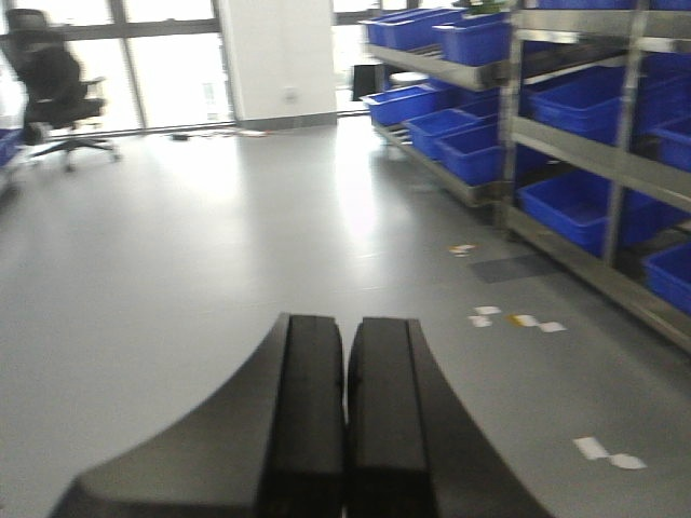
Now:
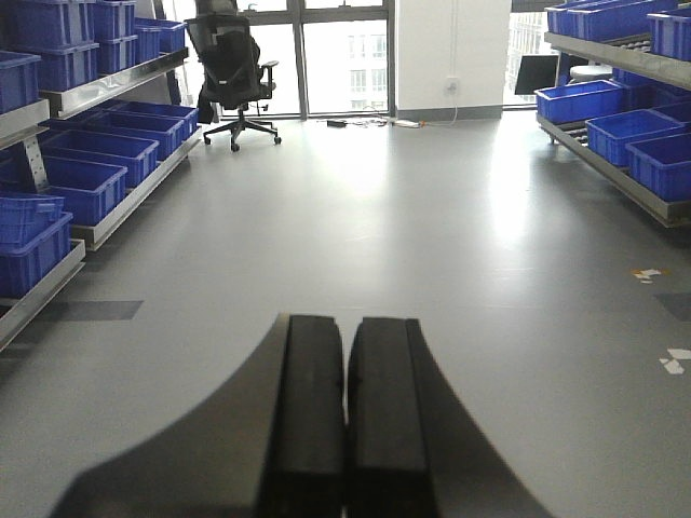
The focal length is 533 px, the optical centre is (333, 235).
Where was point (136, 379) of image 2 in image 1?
out of view
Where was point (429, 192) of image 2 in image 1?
[277, 196]
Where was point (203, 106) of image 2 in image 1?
[25, 127]
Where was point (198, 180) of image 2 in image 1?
[31, 205]
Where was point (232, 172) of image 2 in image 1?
[70, 193]
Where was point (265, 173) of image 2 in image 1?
[106, 192]
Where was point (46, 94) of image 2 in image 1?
out of view
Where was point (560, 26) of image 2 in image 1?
[375, 37]
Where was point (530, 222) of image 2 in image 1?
[368, 215]
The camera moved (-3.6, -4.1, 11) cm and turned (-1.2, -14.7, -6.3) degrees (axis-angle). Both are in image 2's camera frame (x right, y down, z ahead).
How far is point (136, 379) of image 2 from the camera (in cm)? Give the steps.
In image 1: out of view, so can't triangulate
Estimated depth ≈ 164.9 cm
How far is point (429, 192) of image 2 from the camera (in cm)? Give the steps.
In image 1: (277, 196)
Lens distortion: small
Without the rotation = (277, 196) rotated by (1.2, 14.7, 6.3) degrees = (420, 186)
Shift in x = 420 − 429 = -9 px, too small to triangulate
Estimated depth ≈ 300.3 cm
